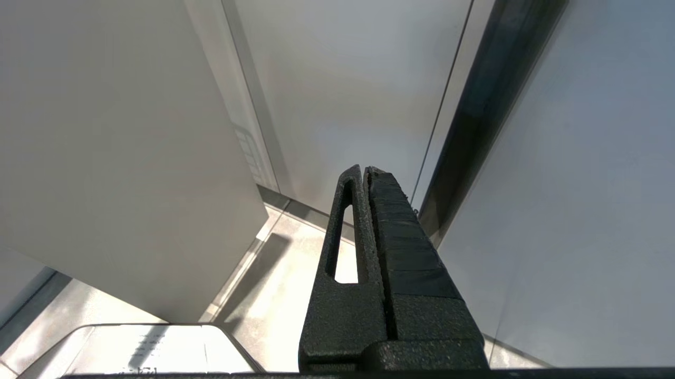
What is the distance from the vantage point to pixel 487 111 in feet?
1.187

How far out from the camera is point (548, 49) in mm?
229

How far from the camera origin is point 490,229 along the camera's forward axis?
0.393m

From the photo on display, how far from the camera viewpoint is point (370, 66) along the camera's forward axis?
39.8 centimetres

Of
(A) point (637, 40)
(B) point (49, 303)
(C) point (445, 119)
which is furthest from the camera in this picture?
(B) point (49, 303)

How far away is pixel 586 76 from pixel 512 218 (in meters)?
0.177

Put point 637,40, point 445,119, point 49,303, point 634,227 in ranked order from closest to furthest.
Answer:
1. point 637,40
2. point 634,227
3. point 445,119
4. point 49,303

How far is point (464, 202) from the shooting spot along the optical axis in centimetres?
38.5

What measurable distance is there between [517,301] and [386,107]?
1.160ft

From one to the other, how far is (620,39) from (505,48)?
0.123 m

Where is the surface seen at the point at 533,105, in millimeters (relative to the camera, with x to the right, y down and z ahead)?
(147, -66, 253)

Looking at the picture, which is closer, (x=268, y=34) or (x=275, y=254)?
(x=268, y=34)

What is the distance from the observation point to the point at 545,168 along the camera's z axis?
0.290 m

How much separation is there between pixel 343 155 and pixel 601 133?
1.234ft

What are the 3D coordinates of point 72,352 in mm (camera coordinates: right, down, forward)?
(-432, 260, 542)

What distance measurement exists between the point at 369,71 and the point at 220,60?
0.266 meters

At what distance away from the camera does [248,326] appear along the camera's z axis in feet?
2.449

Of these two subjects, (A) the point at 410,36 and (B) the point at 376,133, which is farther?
(B) the point at 376,133

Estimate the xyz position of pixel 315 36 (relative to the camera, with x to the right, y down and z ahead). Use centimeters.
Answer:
(-2.9, -18.8, 40.5)

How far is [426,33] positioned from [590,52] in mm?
161

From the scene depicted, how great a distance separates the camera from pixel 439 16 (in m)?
0.315

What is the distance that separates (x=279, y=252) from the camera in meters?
0.835

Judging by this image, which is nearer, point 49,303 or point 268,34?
point 268,34
